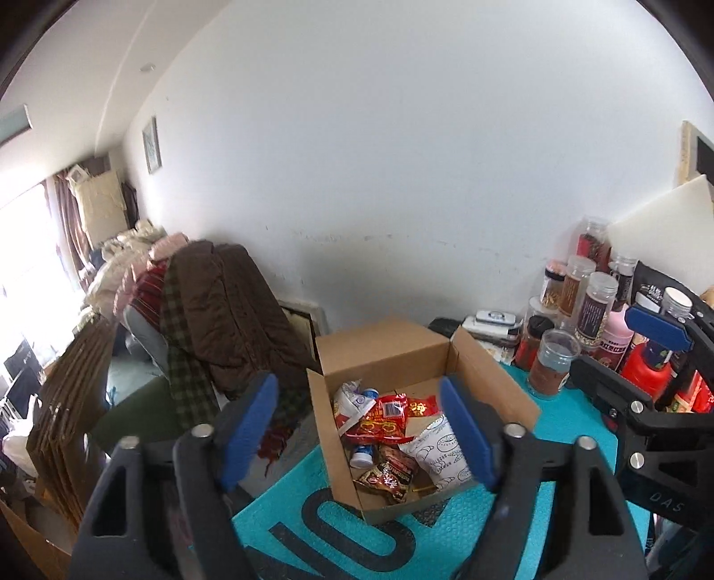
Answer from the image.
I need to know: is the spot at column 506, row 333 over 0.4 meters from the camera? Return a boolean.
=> True
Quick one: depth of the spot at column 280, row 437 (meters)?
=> 0.719 meters.
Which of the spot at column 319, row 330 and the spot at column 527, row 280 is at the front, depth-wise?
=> The spot at column 527, row 280.
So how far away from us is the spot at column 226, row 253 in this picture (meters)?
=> 0.795 meters.
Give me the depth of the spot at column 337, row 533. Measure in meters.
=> 0.269 meters.
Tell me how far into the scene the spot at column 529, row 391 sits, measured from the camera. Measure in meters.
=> 0.433 meters.
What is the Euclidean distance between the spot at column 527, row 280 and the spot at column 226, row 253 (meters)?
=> 0.853 meters.
